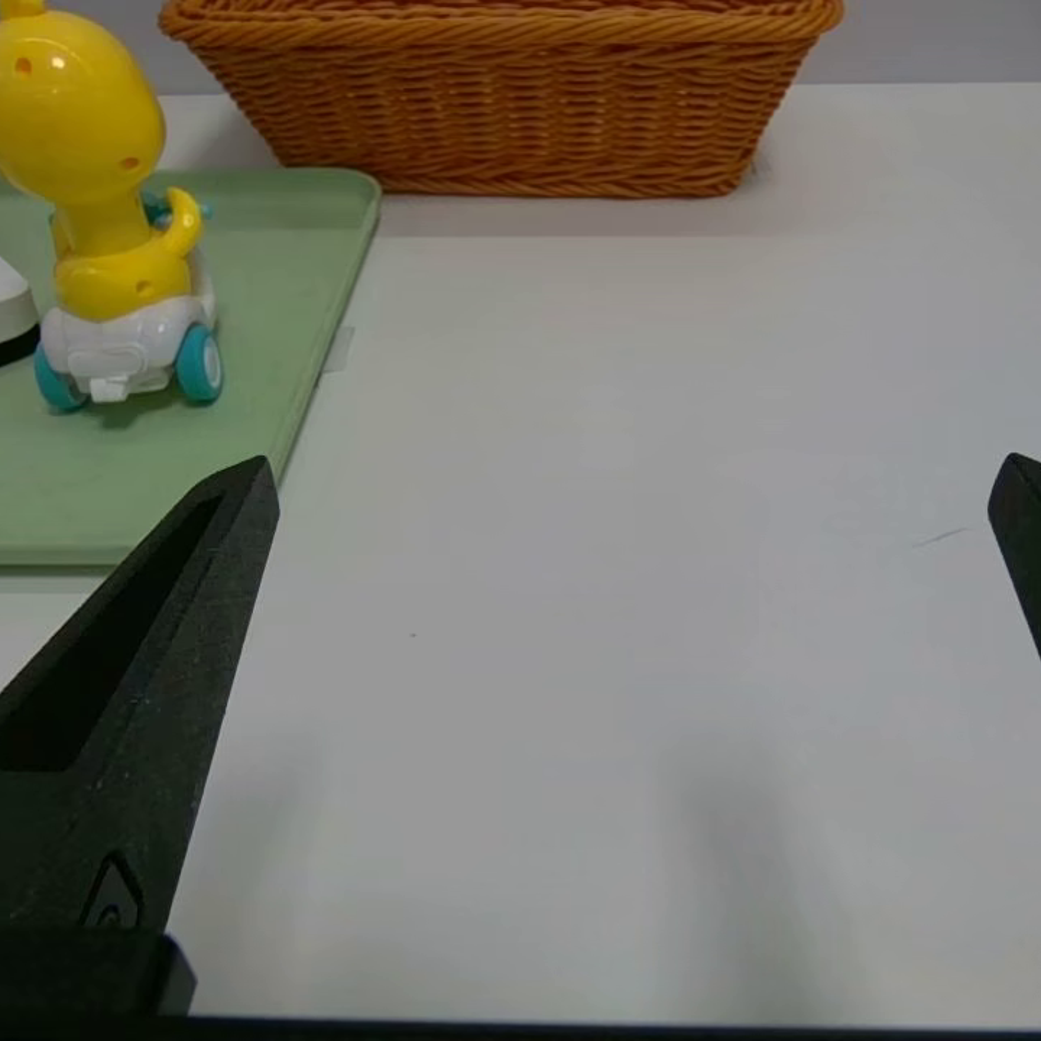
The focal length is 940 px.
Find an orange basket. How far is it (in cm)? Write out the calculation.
Position in the image: (456, 96)
Edge pixels: (234, 98), (781, 98)
Apparent span = 781 - 234 = 547 px
True span ≈ 24.2 cm
Distance from the camera = focal length · true span / apparent span = 940 · 24.2 / 547 = 41.6 cm
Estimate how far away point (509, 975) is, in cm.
17.9
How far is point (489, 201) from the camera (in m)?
0.45
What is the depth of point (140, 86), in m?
0.28
